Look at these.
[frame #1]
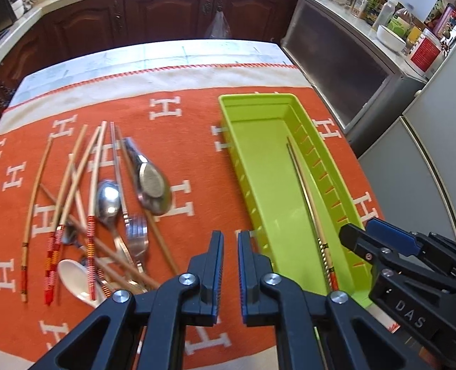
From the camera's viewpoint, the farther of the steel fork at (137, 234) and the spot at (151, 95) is the spot at (151, 95).
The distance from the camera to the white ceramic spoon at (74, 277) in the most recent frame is 164 mm.
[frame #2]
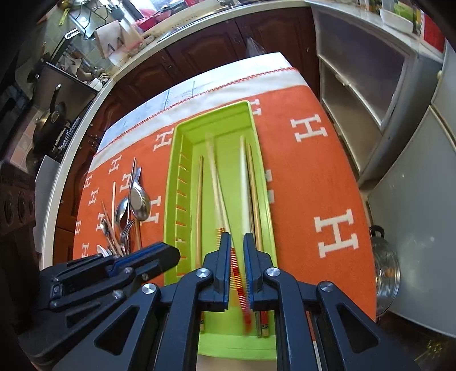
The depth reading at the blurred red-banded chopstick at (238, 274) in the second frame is 174 mm.
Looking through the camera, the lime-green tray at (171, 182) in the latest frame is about 204 mm away.
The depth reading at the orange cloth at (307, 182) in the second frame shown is 193 mm.
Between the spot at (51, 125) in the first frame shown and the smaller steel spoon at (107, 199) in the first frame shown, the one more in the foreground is the smaller steel spoon at (107, 199) in the first frame shown.
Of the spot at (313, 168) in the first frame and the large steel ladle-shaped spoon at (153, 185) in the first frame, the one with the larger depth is the spot at (313, 168) in the first frame.
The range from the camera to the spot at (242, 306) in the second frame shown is 159 mm.
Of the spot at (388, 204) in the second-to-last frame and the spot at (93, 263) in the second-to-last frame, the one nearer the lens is the spot at (93, 263) in the second-to-last frame.
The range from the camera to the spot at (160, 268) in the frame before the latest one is 203 mm.
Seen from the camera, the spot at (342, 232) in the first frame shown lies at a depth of 155 mm.
